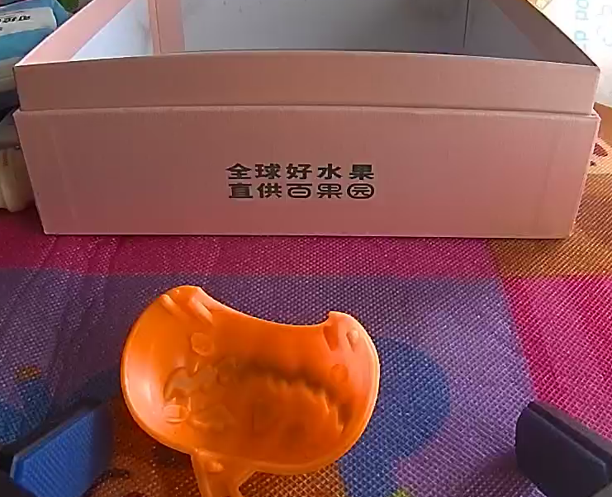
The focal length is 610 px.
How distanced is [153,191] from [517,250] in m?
0.127

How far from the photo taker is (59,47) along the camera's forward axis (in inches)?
8.36

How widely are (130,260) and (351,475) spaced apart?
110 millimetres

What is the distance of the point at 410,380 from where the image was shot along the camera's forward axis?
16.5 centimetres

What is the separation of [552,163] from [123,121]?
5.54 inches

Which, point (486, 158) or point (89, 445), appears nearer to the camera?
point (89, 445)

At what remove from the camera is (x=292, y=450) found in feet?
0.429

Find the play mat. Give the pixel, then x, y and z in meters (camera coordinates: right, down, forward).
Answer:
(595, 330), at (0.090, 0.025, 0.176)

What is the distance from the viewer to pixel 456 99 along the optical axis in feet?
0.602

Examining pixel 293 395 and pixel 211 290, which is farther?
pixel 211 290

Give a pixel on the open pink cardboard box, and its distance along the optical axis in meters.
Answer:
(305,165), 0.196 meters

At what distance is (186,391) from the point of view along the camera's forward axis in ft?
0.477

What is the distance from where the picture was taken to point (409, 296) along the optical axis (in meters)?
0.191

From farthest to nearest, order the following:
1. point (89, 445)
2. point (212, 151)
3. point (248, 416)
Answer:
point (212, 151)
point (248, 416)
point (89, 445)

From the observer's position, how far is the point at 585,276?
196 millimetres

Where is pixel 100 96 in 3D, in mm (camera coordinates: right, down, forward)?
(-64, -48, 182)

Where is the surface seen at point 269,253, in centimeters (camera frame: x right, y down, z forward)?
(-1.2, 0.2, 20.9)

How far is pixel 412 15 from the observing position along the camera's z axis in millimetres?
337

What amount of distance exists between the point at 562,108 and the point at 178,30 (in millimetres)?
248
